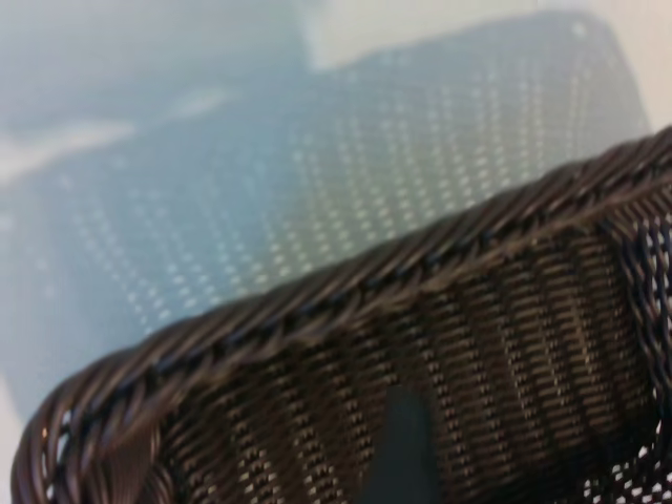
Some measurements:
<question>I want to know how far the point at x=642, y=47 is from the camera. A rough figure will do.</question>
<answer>approximately 10 inches</answer>
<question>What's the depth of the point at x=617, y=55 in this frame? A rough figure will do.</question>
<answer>approximately 10 inches</answer>
